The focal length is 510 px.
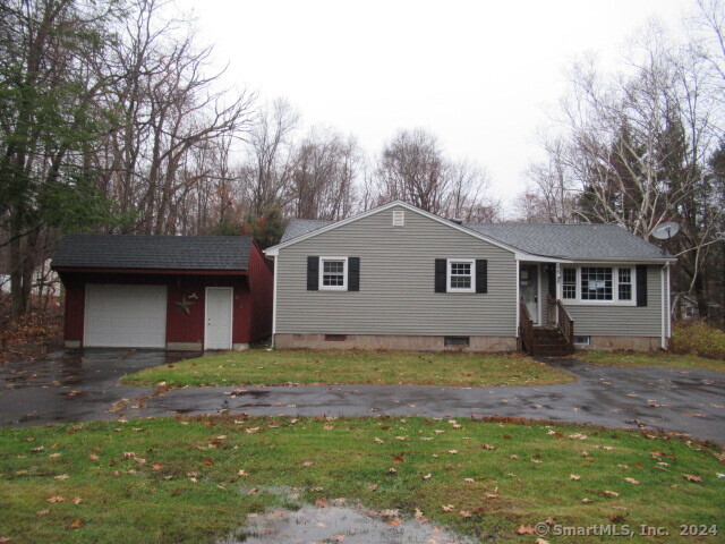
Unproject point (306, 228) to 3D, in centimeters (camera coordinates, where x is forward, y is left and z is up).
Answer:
(2108, 230, 179)

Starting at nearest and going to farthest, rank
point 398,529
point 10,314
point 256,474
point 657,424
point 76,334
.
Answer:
1. point 398,529
2. point 256,474
3. point 657,424
4. point 76,334
5. point 10,314

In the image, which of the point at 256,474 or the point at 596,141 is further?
the point at 596,141

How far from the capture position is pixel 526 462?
5711 millimetres

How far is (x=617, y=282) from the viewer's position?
1889 cm

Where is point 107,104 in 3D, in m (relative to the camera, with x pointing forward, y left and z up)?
(19.48, 9.70, 6.34)

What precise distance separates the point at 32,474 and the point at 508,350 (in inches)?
601

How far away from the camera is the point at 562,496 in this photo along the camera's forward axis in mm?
4727

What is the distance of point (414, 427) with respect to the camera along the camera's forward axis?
7.34 metres

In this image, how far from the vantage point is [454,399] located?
9.59 m

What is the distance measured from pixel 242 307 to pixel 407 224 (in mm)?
6516

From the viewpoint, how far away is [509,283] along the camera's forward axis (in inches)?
711

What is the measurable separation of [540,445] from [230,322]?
13.5 metres

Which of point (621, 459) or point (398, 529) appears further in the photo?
point (621, 459)

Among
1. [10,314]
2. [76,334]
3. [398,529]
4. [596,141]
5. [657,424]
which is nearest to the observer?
[398,529]

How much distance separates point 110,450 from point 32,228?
44.6 feet

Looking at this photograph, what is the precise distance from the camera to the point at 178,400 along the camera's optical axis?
9156 millimetres

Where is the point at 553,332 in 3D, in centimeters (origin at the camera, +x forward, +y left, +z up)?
(1723, -641, -204)

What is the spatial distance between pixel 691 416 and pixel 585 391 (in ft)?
7.57

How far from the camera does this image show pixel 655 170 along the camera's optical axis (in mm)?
28375

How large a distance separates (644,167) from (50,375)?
2970cm

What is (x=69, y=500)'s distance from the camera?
450 cm

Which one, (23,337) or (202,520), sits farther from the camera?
(23,337)
